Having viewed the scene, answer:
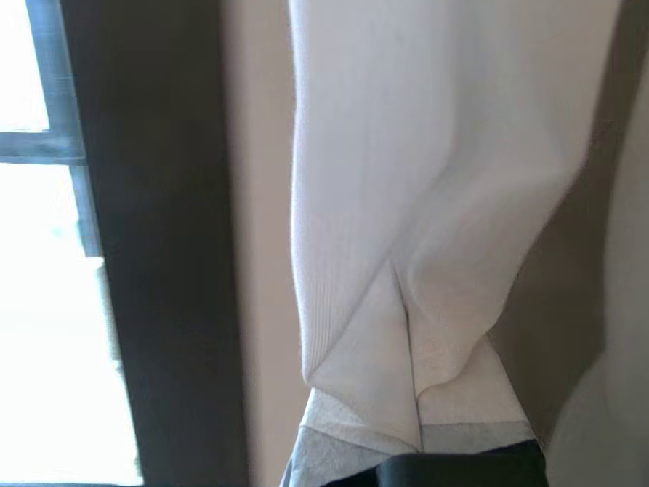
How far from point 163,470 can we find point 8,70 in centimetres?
201.8

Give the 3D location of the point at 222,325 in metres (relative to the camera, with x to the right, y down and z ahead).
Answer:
(-0.074, 0.061, 0.353)

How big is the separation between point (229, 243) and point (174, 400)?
13.8cm

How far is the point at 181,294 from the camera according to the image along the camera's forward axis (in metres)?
0.346

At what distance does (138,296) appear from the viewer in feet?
1.134

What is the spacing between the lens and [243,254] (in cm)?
33.2

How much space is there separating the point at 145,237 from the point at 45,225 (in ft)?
6.528

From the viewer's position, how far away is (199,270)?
34.0 cm

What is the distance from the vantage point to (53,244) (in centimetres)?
206.0

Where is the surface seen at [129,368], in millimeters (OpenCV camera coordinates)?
(-144, 94, 362)

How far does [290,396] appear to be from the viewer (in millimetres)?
367

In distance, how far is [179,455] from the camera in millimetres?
389

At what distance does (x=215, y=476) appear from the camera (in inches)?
15.39

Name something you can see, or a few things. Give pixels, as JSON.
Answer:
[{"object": "curtains", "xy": [400, 198]}]

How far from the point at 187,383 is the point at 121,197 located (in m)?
0.149
